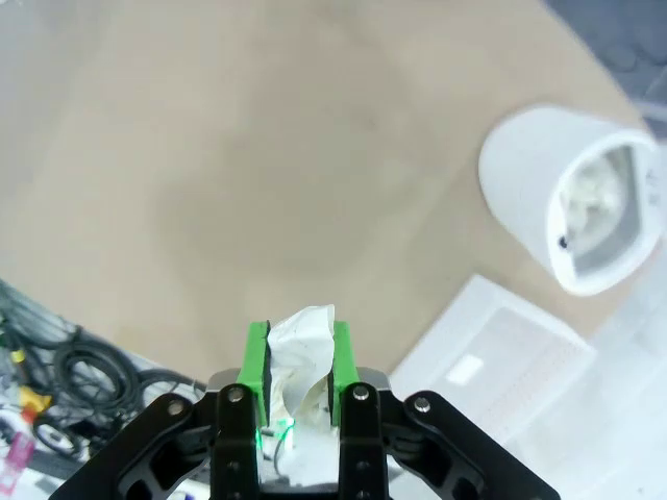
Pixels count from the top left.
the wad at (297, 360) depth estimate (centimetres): 14
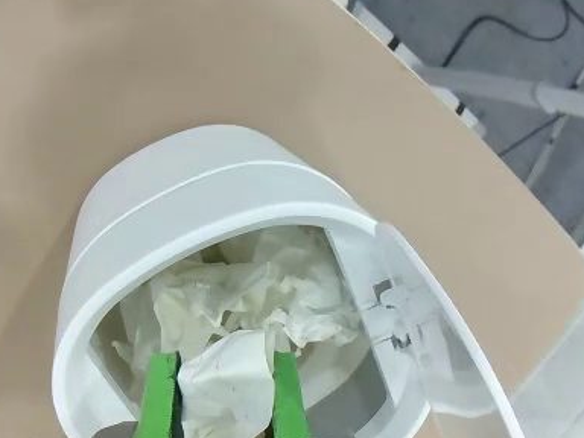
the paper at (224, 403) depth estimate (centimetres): 15
